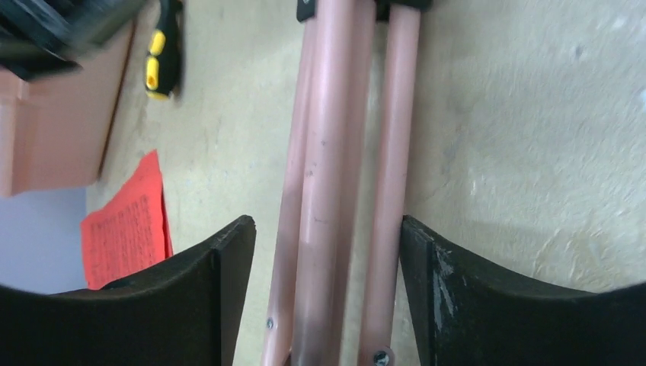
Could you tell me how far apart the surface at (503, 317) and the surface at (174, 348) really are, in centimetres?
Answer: 6.9 centimetres
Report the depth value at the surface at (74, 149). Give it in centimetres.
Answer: 46.1 centimetres
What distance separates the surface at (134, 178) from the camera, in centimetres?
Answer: 41.8 centimetres
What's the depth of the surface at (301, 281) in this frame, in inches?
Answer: 4.6 inches
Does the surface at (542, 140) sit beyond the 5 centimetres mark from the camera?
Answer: yes
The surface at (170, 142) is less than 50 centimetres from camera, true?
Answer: yes
